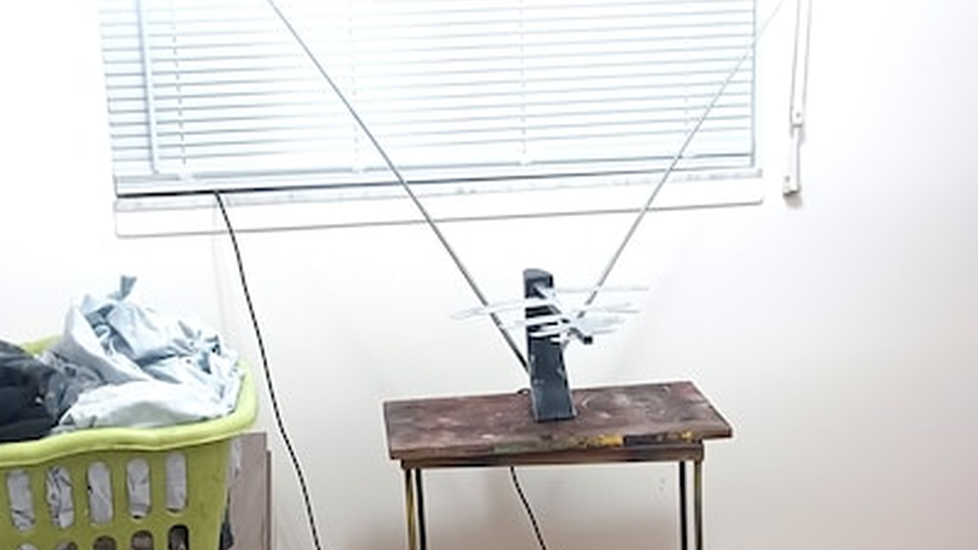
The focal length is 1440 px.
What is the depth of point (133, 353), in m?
1.887
